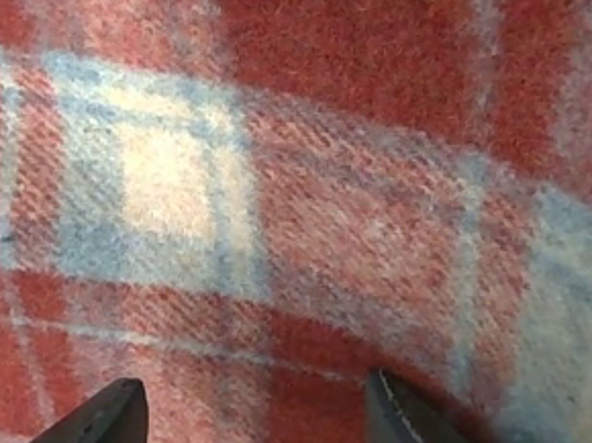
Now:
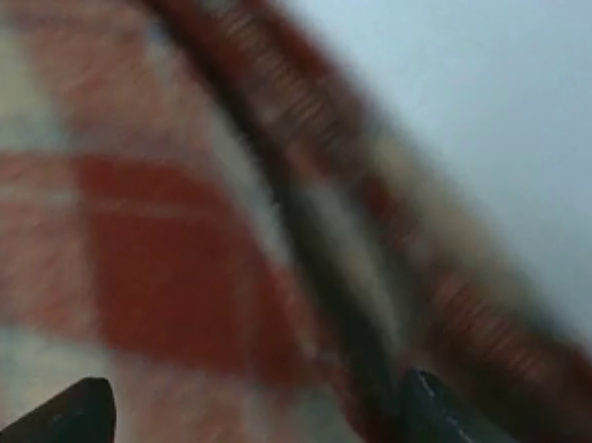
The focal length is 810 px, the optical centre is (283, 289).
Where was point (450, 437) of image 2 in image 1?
on the gripper
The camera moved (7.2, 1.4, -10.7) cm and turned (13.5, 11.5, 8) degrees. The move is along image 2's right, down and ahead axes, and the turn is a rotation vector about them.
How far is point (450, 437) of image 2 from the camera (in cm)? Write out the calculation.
In image 1: it moves with the camera, so can't triangulate
Estimated depth ≈ 10.9 cm
